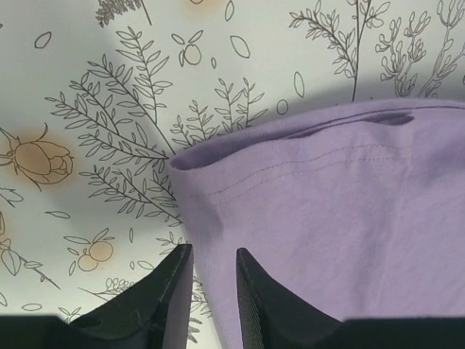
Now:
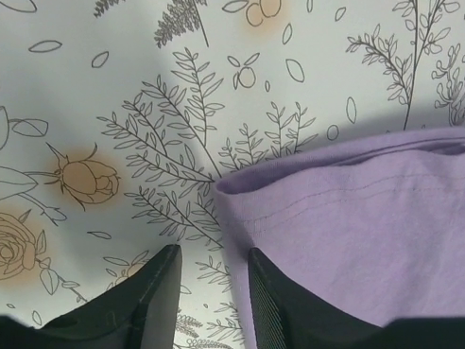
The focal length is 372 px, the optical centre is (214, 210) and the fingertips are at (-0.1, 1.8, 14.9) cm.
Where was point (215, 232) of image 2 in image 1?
[173, 208]
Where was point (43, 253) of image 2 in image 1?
[2, 235]
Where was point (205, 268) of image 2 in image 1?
[166, 243]
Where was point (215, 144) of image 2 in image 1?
[166, 121]
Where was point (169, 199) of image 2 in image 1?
[125, 177]
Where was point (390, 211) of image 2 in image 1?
[343, 181]
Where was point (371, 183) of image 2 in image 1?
[322, 154]
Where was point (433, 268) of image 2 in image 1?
[387, 235]
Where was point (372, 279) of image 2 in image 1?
[331, 249]
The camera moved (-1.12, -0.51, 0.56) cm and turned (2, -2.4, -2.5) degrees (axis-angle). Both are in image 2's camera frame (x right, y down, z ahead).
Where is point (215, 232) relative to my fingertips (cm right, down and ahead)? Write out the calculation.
Same point in image 1: (173, 208)
Lens distortion: small
Corrected for the turn = (173, 208) rotated by (-2, 2.4, 2.5) degrees = (189, 220)
Parallax in x = 189 - 215 = -26 px
Pixels from centre = 189 - 214 = -25 px
Depth = (focal length * move right - pixels from centre * move ahead) / parallax = (372 * (-1.12) - (-25) * 0.56) / (-26) = (-416.64 - (-14)) / (-26) = -402.64 / (-26) = 15.5 cm
Right of the camera = (x - centre x) * depth / focal length = (215 - 214) * 15.5 / 372 = 0.0 cm
Down from the camera = (y - centre y) * depth / focal length = (232 - 210) * 15.5 / 372 = 0.9 cm
From the fingertips = (right, down, depth) - fingertips = (0.0, 0.9, 15.5) - (-0.1, 1.8, 14.9) = (0.1, -0.9, 0.6) cm
Would the fingertips close on that exact spot? maybe
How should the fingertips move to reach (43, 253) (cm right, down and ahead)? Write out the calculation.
Same point in image 1: (2, 235)
Lens distortion: small
Corrected for the turn = (2, 235) rotated by (-2, 2.4, 2.5) degrees = (21, 239)
Parallax in x = 21 - 43 = -22 px
Pixels from centre = 21 - 214 = -193 px
Depth = (focal length * move right - pixels from centre * move ahead) / parallax = (372 * (-1.12) - (-193) * 0.56) / (-22) = (-416.64 - (-108.08)) / (-22) = -308.56 / (-22) = 14.0 cm
Right of the camera = (x - centre x) * depth / focal length = (43 - 214) * 14.0 / 372 = -6.4 cm
Down from the camera = (y - centre y) * depth / focal length = (253 - 210) * 14.0 / 372 = 1.6 cm
From the fingertips = (right, down, depth) - fingertips = (-6.4, 1.6, 14.0) - (-0.1, 1.8, 14.9) = (-6.3, -0.2, -0.9) cm
Would the fingertips close on that exact spot? no
